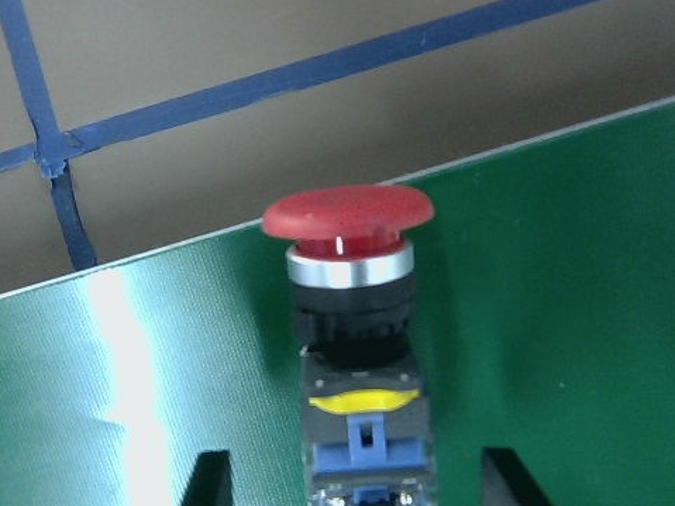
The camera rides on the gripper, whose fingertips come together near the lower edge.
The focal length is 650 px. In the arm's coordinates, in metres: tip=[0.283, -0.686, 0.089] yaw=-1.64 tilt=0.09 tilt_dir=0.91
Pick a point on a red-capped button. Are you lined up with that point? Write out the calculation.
Red-capped button: at (357, 220)
Where the gripper would land: (355, 486)
Gap right in the picture: about 0.002 m
Gap up in the picture: about 0.064 m
Picture right, in the arm's axes = (cos(yaw), sin(yaw)) = (cos(-1.64), sin(-1.64)) = (-0.069, -0.998)
Picture up, in the arm's axes = (-sin(yaw), cos(yaw)) = (0.998, -0.069)
Move = gap right * picture right + gap up * picture up = 0.002 * (-0.069, -0.998) + 0.064 * (0.998, -0.069) = (0.064, -0.006) m
Goal = tip + move = (0.283, -0.686) + (0.064, -0.006) = (0.347, -0.692) m
Length of the move = sqrt(0.064^2 + (-0.006)^2) = 0.064 m
Lined up (within 0.02 m)? 0.064 >= 0.02, so no
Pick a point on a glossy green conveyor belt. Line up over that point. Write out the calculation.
Glossy green conveyor belt: at (35, 422)
Where the gripper would land: (355, 486)
Gap right in the picture: about -0.090 m
Gap up in the picture: about 0.009 m
Picture right, in the arm's axes = (cos(yaw), sin(yaw)) = (cos(-1.64), sin(-1.64)) = (-0.069, -0.998)
Picture up, in the arm's axes = (-sin(yaw), cos(yaw)) = (0.998, -0.069)
Move = gap right * picture right + gap up * picture up = -0.090 * (-0.069, -0.998) + 0.009 * (0.998, -0.069) = (0.015, 0.089) m
Goal = tip + move = (0.283, -0.686) + (0.015, 0.089) = (0.298, -0.597) m
Length of the move = sqrt(0.015^2 + 0.089^2) = 0.090 m
Lined up to begin with (within 0.02 m)? 0.090 >= 0.02, so no
